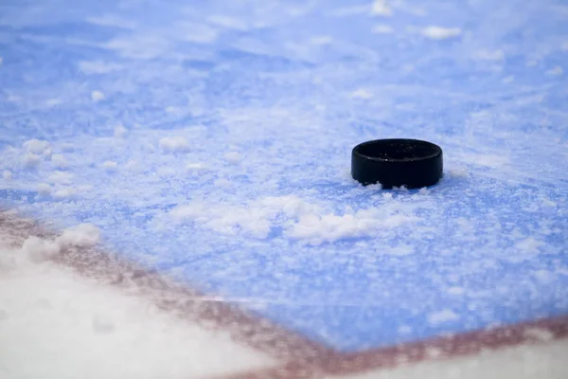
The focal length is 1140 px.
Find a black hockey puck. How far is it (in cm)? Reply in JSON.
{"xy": [397, 163], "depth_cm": 93.7}
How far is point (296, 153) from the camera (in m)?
1.086
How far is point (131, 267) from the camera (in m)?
0.819
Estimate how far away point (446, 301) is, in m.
0.755
